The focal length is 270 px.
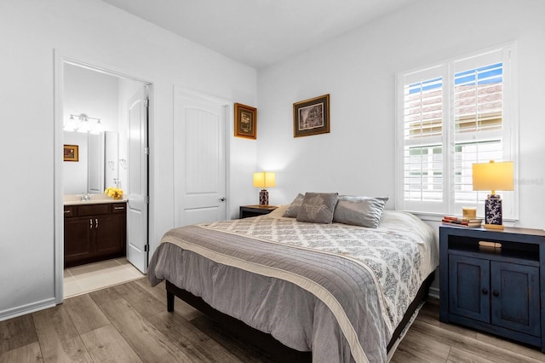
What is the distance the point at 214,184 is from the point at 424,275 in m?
2.81

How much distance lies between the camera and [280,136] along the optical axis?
161 inches

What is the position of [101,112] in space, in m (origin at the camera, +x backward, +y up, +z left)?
(-4.38, 1.13, 2.77)

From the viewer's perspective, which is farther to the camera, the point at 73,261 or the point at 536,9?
the point at 73,261

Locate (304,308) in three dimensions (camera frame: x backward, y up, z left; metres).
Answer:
(-1.28, -0.60, -0.15)

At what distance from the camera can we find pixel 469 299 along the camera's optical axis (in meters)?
2.05

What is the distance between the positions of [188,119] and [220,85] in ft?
2.42

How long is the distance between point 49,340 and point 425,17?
4.24 meters

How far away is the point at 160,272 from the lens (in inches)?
87.9

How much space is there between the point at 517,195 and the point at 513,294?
0.85 m

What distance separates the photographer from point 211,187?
388cm

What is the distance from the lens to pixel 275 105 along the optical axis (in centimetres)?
415

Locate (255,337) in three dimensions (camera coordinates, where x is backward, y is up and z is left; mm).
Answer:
(-1562, -899, 101)

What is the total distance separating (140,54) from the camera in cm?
309

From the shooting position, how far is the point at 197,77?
3.64m

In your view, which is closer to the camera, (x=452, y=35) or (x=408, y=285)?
(x=408, y=285)

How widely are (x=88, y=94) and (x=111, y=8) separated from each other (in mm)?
1937

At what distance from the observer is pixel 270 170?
4223mm

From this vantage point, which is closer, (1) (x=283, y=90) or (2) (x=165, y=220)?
(2) (x=165, y=220)

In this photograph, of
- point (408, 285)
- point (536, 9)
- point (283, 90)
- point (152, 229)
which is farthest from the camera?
point (283, 90)

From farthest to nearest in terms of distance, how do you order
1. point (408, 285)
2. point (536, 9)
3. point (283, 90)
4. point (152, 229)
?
point (283, 90) > point (152, 229) > point (536, 9) > point (408, 285)

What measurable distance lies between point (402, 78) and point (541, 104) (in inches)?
45.0

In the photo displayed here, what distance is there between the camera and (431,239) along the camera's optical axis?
2408 mm
